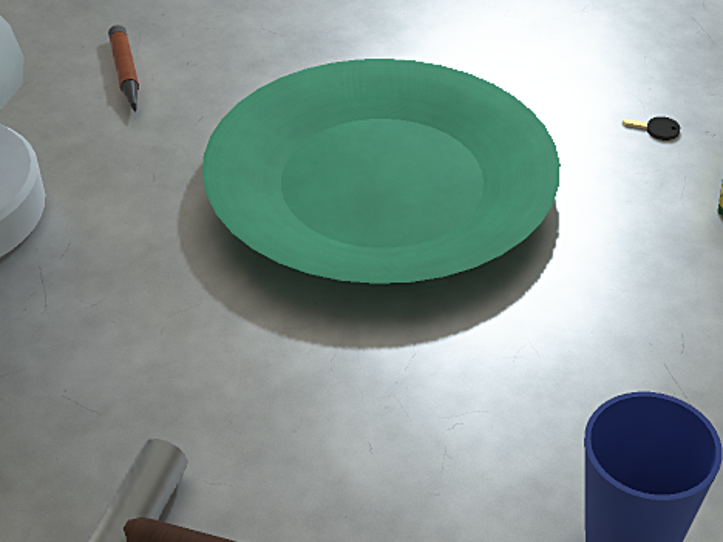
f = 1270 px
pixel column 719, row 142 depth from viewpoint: 0.92 meters
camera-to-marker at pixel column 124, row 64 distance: 0.98 meters
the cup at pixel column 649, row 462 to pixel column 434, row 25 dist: 0.50 meters
